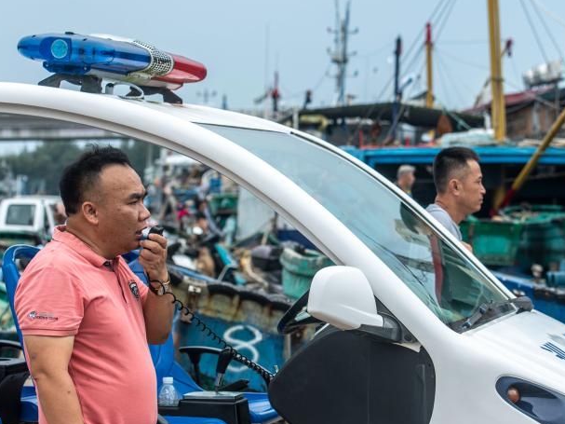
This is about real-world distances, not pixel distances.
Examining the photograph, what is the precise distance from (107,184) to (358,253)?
30.0 inches

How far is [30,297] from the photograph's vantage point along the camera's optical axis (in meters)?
2.67

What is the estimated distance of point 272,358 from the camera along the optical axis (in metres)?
6.80

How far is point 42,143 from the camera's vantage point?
553cm

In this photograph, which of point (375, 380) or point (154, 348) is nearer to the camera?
point (375, 380)

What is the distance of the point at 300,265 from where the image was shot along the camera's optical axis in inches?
412

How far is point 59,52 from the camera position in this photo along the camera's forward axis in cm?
321

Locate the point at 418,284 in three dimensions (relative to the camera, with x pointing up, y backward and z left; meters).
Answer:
(-0.22, -2.99, -0.41)

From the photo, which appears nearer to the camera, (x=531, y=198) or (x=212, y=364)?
(x=212, y=364)

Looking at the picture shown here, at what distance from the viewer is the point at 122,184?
292 centimetres

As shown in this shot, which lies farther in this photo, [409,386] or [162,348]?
[162,348]

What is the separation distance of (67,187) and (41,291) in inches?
15.2

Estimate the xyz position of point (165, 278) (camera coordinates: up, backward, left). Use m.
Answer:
(-0.21, -3.08, 0.36)

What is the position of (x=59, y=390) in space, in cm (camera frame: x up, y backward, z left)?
(-47, -261, 58)

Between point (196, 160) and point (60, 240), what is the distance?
0.47m

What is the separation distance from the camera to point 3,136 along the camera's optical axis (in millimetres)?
4771

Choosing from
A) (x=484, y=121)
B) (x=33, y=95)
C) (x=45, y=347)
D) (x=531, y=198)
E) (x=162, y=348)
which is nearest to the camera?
(x=45, y=347)

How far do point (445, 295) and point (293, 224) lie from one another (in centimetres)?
57

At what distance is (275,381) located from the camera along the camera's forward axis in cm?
294

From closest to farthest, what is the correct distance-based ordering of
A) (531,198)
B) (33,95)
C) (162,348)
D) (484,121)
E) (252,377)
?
(33,95) < (162,348) < (252,377) < (531,198) < (484,121)

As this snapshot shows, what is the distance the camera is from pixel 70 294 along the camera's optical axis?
2679 mm

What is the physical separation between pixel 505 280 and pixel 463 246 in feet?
10.7

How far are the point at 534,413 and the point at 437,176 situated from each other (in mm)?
2678
